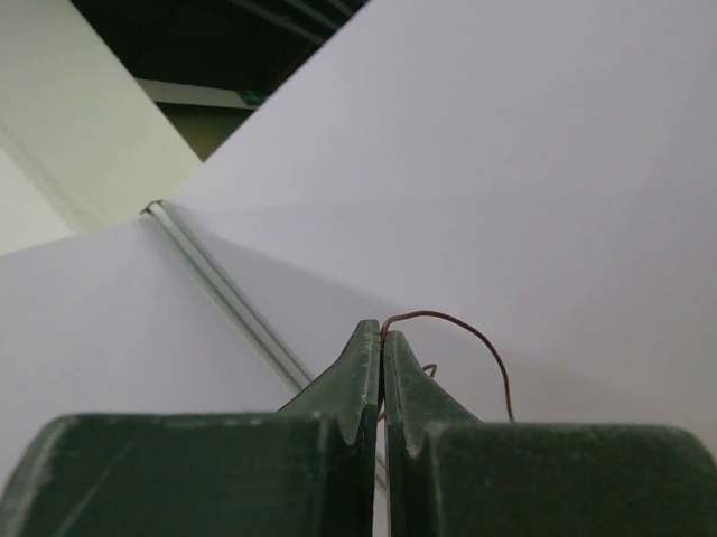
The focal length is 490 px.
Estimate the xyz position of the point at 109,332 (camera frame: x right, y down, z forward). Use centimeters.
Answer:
(-31.5, 8.2, 62.8)

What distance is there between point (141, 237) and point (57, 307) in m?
0.169

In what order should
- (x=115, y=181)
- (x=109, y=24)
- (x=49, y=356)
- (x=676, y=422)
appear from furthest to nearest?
(x=109, y=24), (x=115, y=181), (x=676, y=422), (x=49, y=356)

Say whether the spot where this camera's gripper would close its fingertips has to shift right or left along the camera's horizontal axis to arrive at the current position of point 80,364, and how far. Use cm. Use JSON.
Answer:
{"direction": "left", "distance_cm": 33.6}

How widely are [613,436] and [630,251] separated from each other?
0.675m

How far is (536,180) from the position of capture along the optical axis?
62.0cm

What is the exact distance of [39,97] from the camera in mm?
1074

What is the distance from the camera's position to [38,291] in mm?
596

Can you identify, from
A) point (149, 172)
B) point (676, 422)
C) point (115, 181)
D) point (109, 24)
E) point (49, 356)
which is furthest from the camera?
point (109, 24)

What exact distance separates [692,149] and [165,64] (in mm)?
2109

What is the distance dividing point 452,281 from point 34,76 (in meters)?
1.038

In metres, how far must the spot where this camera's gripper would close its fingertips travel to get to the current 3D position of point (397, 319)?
0.568

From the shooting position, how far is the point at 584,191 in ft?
2.002

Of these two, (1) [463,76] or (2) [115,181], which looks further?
(2) [115,181]

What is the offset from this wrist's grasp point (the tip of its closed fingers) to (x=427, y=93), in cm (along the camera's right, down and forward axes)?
(8.2, -24.7, 47.5)

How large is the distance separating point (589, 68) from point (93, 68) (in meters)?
1.181

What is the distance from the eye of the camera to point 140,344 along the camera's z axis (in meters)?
0.648

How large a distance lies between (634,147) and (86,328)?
717mm

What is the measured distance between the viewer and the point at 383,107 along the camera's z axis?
643 mm

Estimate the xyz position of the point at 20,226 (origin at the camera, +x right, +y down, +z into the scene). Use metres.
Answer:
(-0.643, -0.080, 0.953)

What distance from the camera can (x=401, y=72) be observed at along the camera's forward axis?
62.5cm

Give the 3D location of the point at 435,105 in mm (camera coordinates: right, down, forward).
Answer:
(100, -212, 625)

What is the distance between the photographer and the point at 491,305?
0.678 metres

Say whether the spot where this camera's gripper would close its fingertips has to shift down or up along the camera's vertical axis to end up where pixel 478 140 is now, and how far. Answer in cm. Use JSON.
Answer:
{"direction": "up", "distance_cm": 18.7}

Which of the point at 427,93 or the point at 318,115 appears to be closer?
the point at 427,93

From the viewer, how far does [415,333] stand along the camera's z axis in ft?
2.340

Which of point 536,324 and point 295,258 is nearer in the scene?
point 536,324
